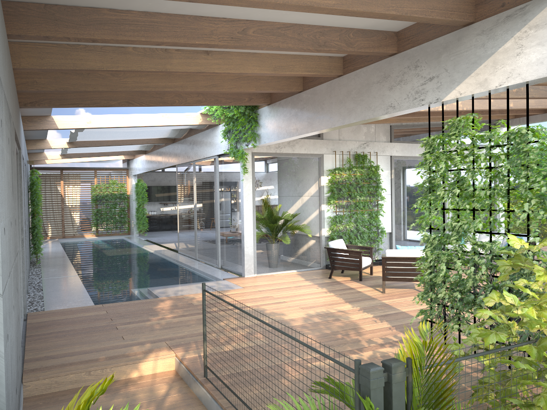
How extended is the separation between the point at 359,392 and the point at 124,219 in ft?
68.1

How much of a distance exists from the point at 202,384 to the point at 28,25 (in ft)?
11.4

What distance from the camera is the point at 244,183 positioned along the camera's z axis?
999cm

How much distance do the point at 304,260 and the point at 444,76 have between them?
639 centimetres

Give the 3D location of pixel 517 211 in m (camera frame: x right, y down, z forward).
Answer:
(2.20, 0.06, 4.26)

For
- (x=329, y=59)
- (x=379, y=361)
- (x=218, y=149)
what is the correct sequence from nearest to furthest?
(x=379, y=361)
(x=329, y=59)
(x=218, y=149)

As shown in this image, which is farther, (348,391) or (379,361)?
(379,361)

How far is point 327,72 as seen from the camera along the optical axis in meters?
6.58

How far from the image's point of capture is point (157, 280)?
10333 mm

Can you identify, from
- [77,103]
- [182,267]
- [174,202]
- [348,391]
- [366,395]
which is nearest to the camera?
[366,395]

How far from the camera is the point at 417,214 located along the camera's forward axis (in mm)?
12252

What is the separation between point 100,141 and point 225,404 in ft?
37.8

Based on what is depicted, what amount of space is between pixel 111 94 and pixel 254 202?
3.78m

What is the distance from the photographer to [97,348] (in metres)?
5.49

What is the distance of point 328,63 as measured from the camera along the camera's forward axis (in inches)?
259

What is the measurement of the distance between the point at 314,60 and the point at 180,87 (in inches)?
76.3

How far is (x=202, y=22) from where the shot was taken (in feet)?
15.1

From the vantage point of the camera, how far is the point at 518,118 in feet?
42.5

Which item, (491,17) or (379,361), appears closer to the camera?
(491,17)

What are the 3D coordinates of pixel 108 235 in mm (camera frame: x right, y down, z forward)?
(-7565, 1381, 21676)

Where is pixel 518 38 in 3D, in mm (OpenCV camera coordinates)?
(2203, -1493, 4252)

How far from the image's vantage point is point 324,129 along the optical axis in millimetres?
7127

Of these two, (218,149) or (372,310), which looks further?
(218,149)
